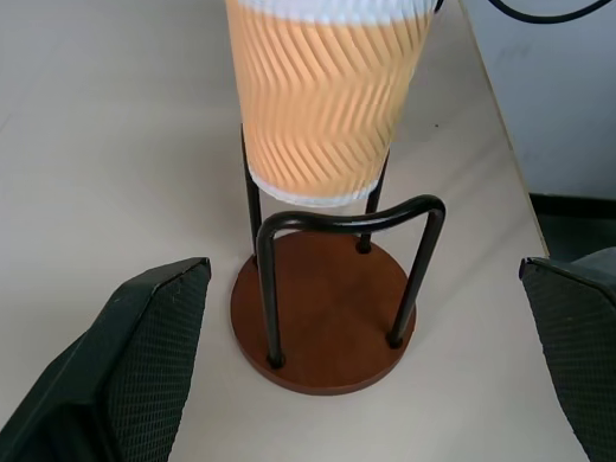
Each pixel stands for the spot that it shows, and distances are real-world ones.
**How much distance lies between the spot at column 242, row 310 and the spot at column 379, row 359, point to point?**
8.0 cm.

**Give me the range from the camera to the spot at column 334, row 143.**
16.9 cm.

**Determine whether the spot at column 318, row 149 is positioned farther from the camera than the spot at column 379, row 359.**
No.

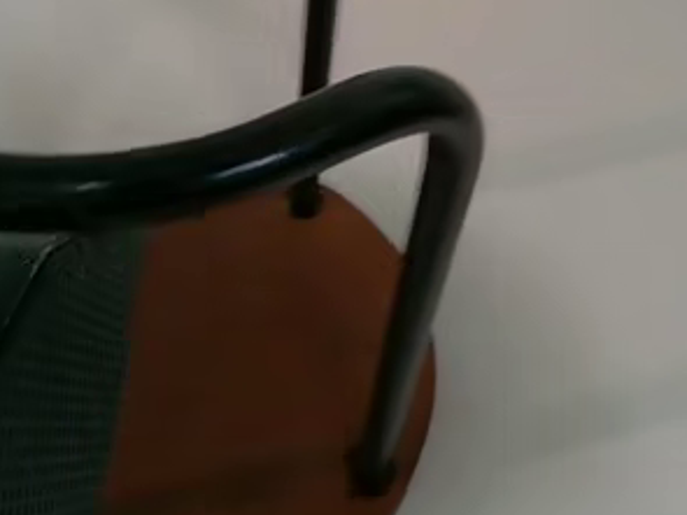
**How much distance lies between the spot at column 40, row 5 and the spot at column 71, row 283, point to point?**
20.5 cm.

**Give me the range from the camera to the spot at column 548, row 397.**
20.3 cm.

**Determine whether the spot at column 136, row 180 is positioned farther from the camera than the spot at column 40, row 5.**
No.

